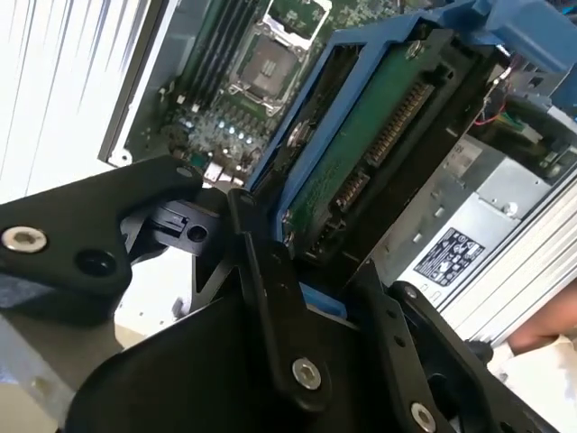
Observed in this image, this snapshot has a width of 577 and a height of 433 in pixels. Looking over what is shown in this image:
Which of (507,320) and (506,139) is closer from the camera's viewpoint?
(506,139)

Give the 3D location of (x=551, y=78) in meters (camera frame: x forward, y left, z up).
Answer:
(0.335, -0.251, 0.129)

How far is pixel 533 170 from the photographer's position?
1.251 feet

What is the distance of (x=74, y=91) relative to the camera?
19.65 inches

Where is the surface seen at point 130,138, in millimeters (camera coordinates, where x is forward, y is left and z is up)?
(360, 159, 77)

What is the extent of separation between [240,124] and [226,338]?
0.44 metres

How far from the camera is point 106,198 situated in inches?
3.34

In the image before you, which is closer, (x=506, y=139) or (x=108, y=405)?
(x=108, y=405)

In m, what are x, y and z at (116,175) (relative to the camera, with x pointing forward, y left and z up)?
(0.094, 0.045, 0.010)

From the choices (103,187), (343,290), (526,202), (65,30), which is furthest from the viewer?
(65,30)

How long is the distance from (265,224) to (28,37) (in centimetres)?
55.3

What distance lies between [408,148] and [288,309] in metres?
0.06

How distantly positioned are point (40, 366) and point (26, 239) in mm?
23

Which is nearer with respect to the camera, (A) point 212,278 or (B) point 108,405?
(B) point 108,405

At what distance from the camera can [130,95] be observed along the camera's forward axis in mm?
337

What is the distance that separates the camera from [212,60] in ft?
1.49

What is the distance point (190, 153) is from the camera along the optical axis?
505 mm

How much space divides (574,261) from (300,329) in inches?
28.43

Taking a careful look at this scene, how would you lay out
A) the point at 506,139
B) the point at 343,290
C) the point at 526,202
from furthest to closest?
the point at 506,139, the point at 526,202, the point at 343,290

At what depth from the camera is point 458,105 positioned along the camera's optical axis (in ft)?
0.32

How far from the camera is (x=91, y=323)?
0.219ft

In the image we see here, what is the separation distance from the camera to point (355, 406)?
7.4cm

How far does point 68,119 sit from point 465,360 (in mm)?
583
